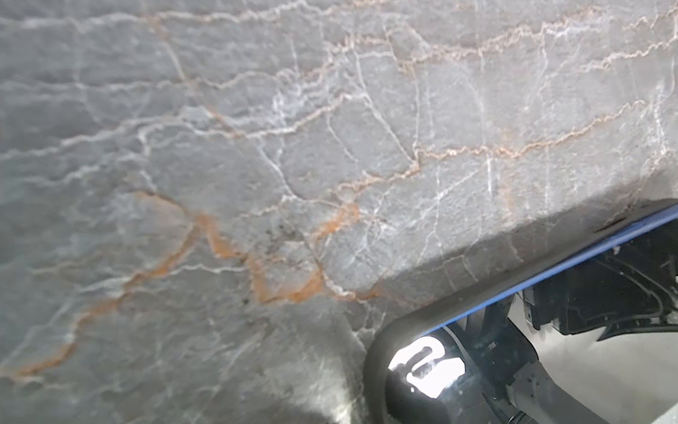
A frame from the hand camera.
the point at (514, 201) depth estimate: 11cm
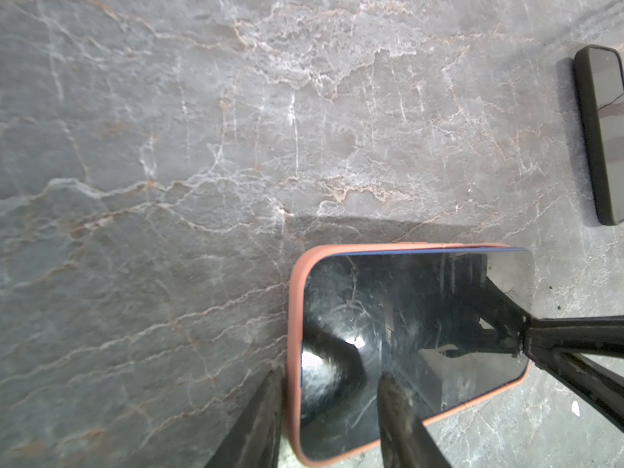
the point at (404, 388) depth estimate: 11cm
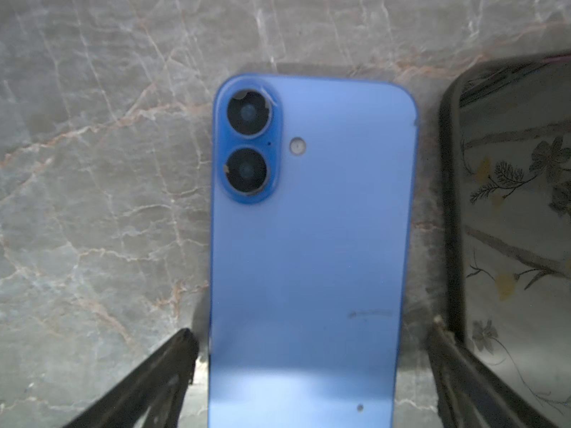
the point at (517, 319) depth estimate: 8cm
